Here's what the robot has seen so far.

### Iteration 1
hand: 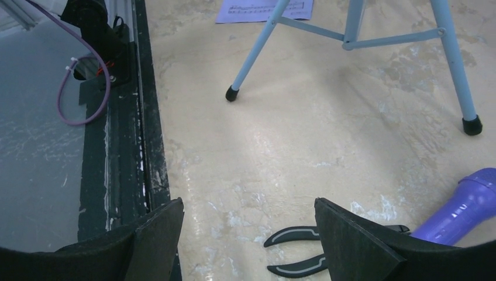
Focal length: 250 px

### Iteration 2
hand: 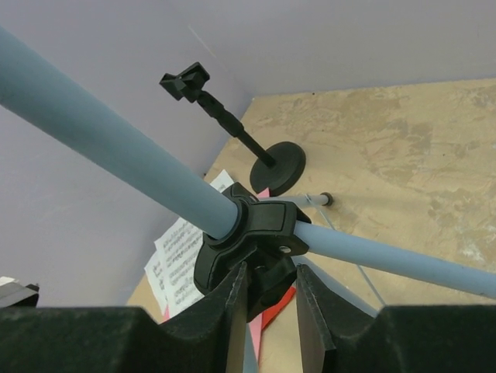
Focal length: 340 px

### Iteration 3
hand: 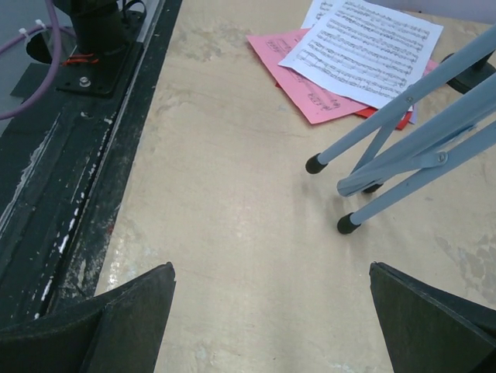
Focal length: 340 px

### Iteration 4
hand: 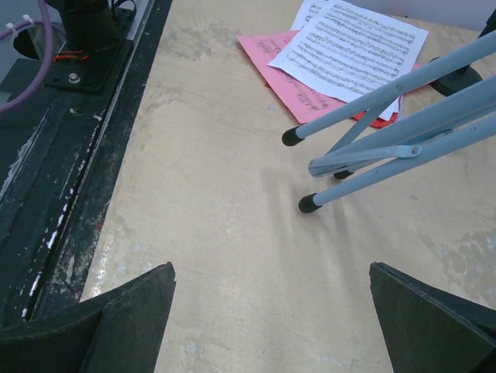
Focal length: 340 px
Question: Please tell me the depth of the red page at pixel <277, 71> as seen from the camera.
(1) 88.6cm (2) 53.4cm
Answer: 2

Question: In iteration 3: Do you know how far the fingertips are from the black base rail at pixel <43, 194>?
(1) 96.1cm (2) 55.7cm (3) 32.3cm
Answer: 3

